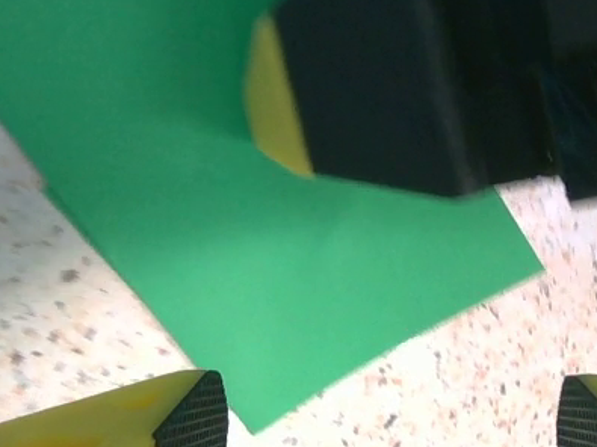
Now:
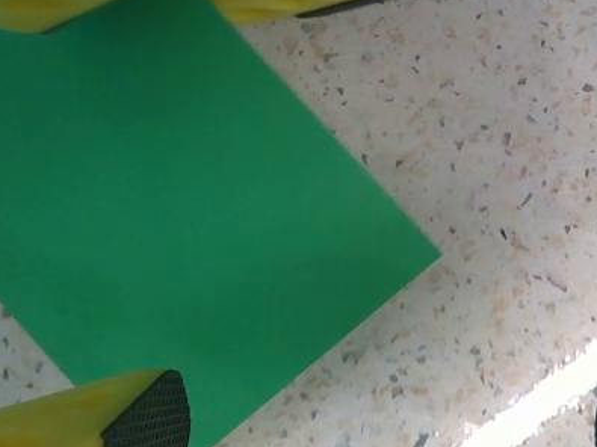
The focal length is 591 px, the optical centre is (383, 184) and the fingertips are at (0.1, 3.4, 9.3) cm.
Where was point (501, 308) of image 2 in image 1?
[458, 325]
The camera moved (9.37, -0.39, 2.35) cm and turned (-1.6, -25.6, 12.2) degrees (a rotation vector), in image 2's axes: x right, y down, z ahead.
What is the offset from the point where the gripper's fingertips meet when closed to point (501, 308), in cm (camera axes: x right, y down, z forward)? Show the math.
Match in image 1: (458, 325)
Lens distortion: small
Without the rotation = (458, 325) rotated by (1.6, 25.6, -12.2) degrees = (795, 278)
Parallax in x = 795 − 501 = 294 px
Pixels from centre = 795 − 383 = 412 px
Depth = (focal length × move right − pixels from centre × move ahead) / parallax = (591 × 9.37 − 412 × 2.35) / 294 = (5537.67 − 968.2) / 294 = 4569.47 / 294 = 15.5 cm
Right of the camera = (x − centre x) × depth / focal length = (501 − 383) × 15.5 / 591 = 3.1 cm
Down from the camera = (y − centre y) × depth / focal length = (308 − 184) × 15.5 / 591 = 3.3 cm
Offset = (right, down, depth) − fingertips = (3.1, 3.3, 15.5) − (0.1, 3.4, 9.3) = (3.0, -0.1, 6.2) cm
Would closing now pinch that exact spot? no
